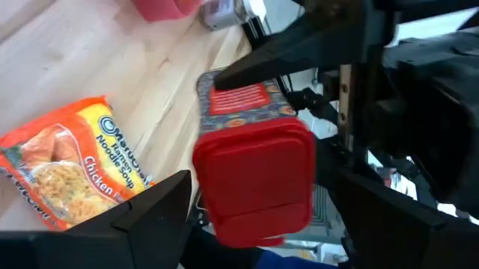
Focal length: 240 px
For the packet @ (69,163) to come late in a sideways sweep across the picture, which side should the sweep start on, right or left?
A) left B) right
B)
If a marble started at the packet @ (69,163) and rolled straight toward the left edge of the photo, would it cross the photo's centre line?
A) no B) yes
A)
